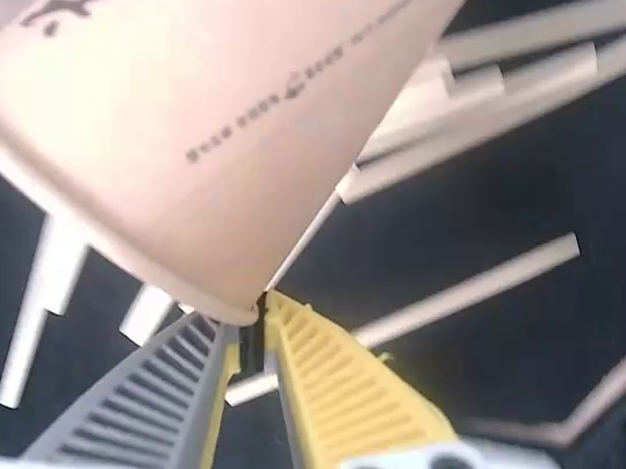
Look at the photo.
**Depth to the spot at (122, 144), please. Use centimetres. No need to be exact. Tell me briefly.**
9 cm.

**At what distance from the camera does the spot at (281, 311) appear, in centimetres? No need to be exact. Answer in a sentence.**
I'd say 12 cm.

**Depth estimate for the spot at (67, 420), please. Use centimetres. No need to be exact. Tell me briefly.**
8 cm.

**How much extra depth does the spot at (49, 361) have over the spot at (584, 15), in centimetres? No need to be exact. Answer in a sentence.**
My estimate is 7 cm.

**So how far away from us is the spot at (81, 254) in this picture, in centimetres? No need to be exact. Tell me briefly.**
30 cm from the camera.

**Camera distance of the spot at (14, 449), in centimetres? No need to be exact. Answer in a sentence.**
Its depth is about 32 cm.

